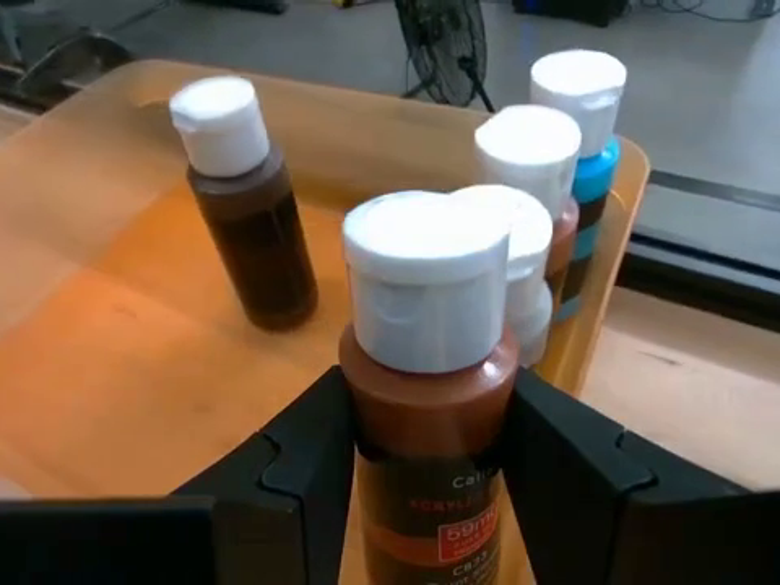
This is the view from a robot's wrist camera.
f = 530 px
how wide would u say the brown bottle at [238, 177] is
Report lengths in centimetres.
Best guess: 3.1 cm.

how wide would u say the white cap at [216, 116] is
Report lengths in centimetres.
Best guess: 2.6 cm.

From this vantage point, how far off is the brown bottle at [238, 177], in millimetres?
I'd estimate 173 mm.

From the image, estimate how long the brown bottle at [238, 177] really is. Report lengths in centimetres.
I'd say 10.1 cm.

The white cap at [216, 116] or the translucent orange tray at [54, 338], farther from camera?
The translucent orange tray sits farther back.

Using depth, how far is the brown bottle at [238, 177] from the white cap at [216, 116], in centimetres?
2.1 cm

